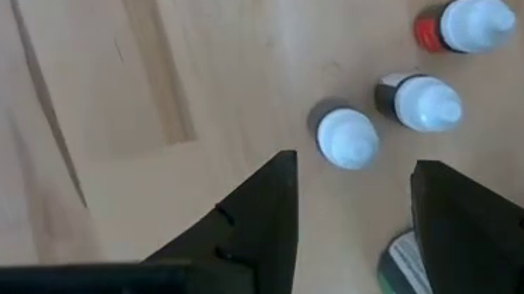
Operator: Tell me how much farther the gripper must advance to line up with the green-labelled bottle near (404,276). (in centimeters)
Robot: 3.0 cm from the fingertips.
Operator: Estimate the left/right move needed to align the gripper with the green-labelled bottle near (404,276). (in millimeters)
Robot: Should be 19 mm right.
